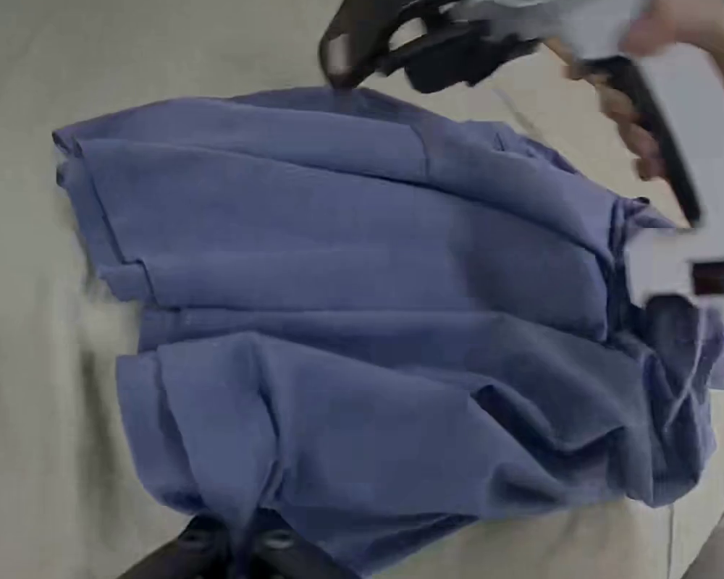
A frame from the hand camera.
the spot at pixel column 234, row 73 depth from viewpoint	10.5 inches
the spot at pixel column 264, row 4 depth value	15.0 inches
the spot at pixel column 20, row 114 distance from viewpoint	7.4 inches
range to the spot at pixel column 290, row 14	14.8 inches
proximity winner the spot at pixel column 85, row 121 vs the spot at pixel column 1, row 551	the spot at pixel column 1, row 551
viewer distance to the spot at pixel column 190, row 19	12.6 inches
